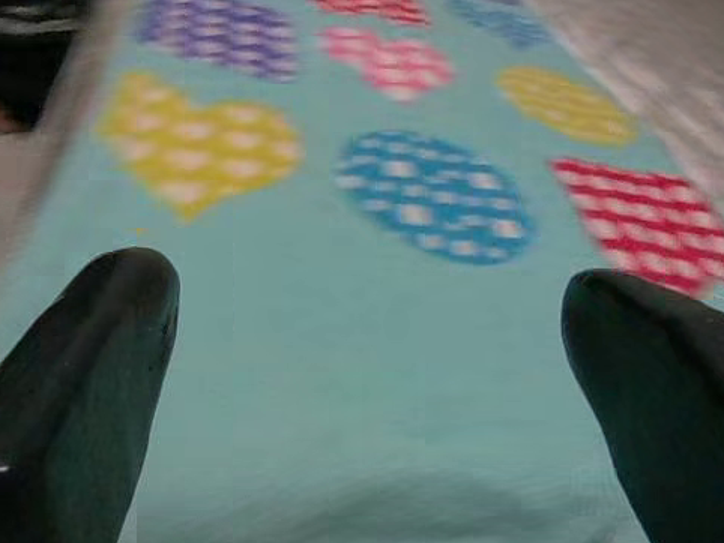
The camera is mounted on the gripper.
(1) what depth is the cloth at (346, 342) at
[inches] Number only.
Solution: 10.4
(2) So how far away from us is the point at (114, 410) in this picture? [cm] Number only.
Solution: 7.3
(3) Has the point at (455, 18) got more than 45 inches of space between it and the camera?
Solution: No.
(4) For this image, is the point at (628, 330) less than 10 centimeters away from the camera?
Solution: Yes.
